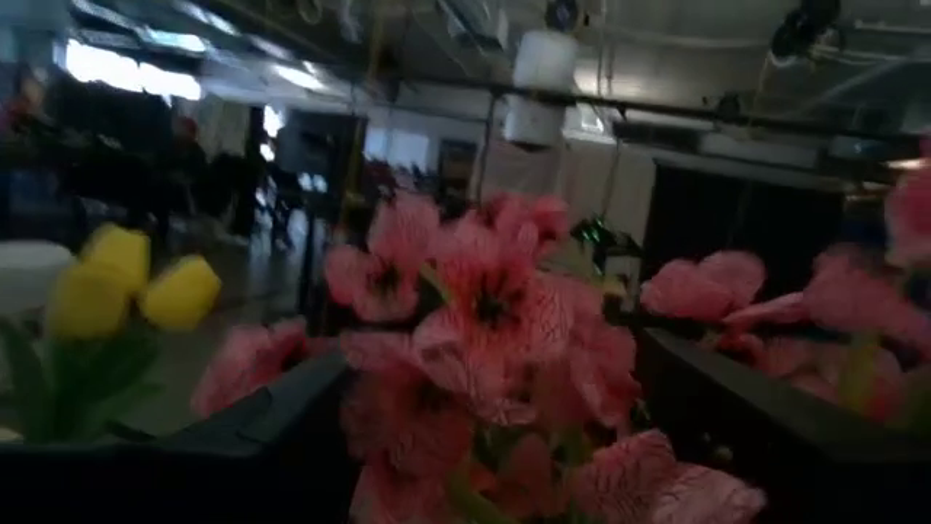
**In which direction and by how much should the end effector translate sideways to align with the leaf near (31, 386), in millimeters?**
Left 258 mm.

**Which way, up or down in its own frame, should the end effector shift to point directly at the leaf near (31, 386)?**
Down.

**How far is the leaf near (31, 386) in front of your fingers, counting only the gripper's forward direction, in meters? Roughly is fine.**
Roughly 0.13 m.

